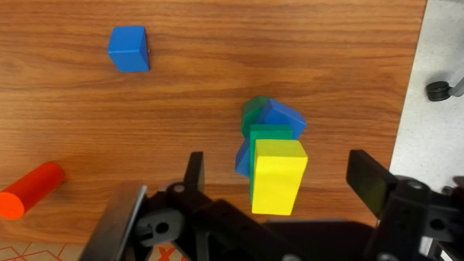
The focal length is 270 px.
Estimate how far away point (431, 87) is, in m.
0.976
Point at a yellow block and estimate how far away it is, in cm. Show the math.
Position in the image: (281, 157)
Opposite edges: (254, 175), (301, 178)
Apparent span = √((301 − 254)² + (178 − 175)²) = 47 px
True span ≈ 3.1 cm
Distance = focal length × true span / apparent span = 270 × 3.1 / 47 = 17.8 cm
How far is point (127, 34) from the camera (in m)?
0.246
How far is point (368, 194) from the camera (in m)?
0.139
